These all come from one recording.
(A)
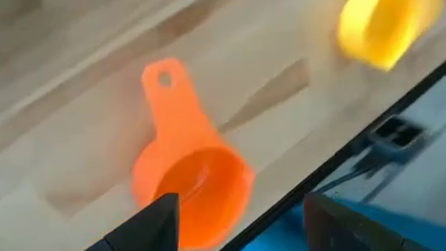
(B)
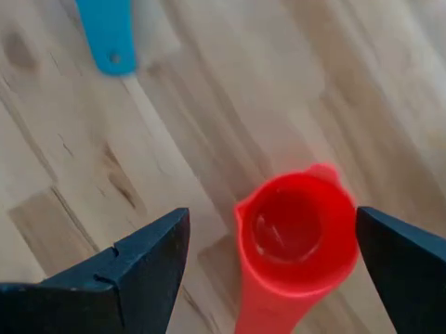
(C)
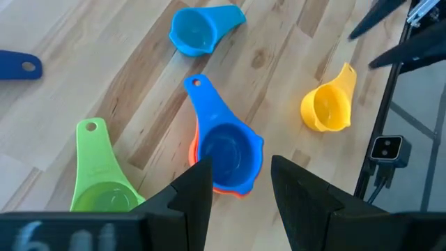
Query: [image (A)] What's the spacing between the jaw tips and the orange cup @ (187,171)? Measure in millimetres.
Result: approx. 191 mm
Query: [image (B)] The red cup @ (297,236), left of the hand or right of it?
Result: right
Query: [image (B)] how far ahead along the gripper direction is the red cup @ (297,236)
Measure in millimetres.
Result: approx. 103 mm
